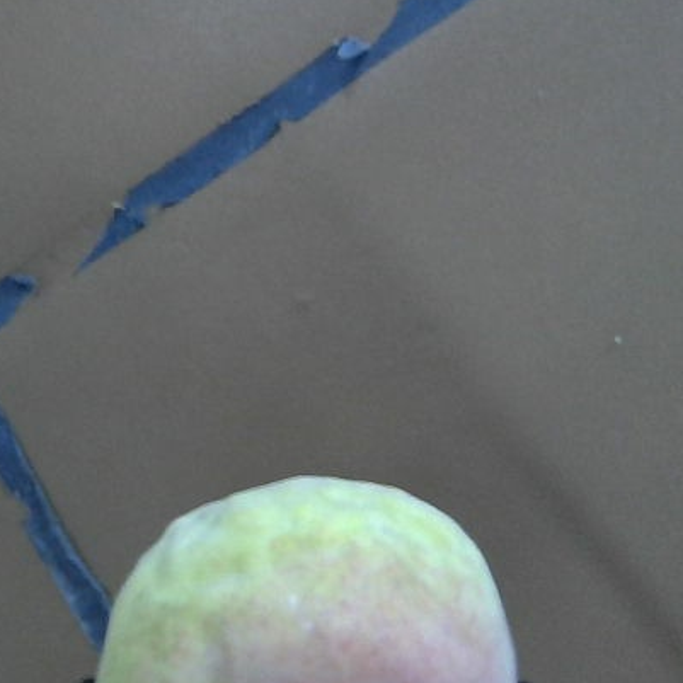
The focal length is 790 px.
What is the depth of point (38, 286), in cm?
19.5
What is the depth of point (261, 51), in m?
0.192
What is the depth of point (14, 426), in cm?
19.2
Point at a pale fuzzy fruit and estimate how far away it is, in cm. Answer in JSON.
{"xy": [304, 586], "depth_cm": 13.0}
